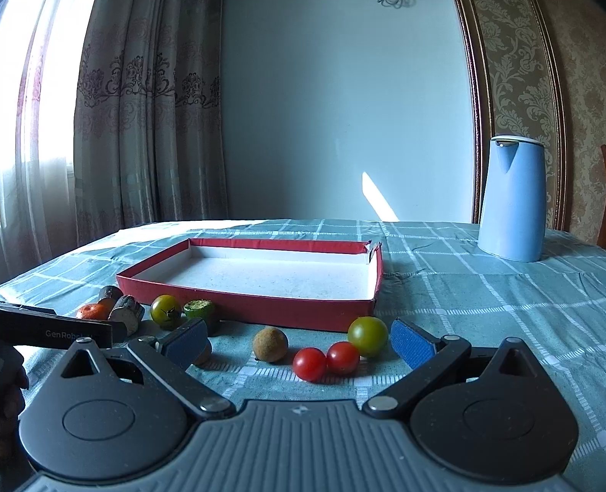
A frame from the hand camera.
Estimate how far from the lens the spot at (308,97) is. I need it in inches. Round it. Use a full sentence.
Looking through the camera, the spot at (308,97) is about 47 in away.
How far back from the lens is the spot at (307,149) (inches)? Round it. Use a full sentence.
The depth of the spot at (307,149) is 50 in.
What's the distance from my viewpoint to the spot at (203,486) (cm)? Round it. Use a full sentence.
In camera coordinates, the spot at (203,486) has a depth of 3 cm.
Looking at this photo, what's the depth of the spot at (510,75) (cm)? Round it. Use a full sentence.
The distance between the lens and the spot at (510,75) is 72 cm.
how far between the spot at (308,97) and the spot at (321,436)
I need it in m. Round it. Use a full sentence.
Taking depth into account, the spot at (308,97) and the spot at (321,436) are 1.36 m apart.
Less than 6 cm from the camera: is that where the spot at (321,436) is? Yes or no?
Yes.
